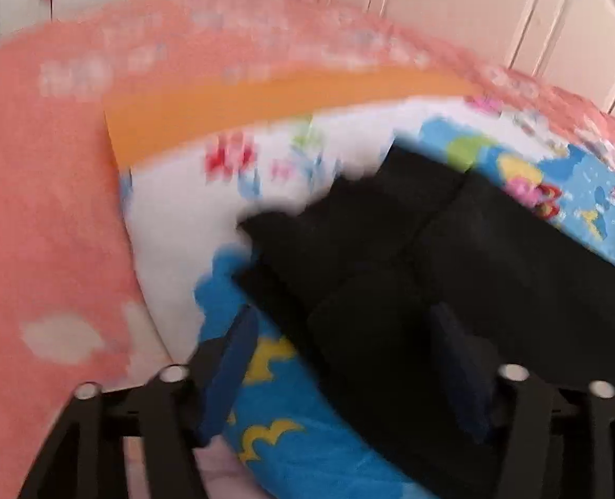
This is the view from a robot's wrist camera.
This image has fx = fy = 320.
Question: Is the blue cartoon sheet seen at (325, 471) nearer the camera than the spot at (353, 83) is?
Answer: Yep

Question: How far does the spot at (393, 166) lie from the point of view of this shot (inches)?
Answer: 7.2

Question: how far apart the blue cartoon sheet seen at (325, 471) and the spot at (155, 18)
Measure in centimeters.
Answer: 87.7

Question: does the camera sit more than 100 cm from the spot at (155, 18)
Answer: Nope

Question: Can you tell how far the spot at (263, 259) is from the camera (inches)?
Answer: 5.4

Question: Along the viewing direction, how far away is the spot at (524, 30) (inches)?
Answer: 23.1

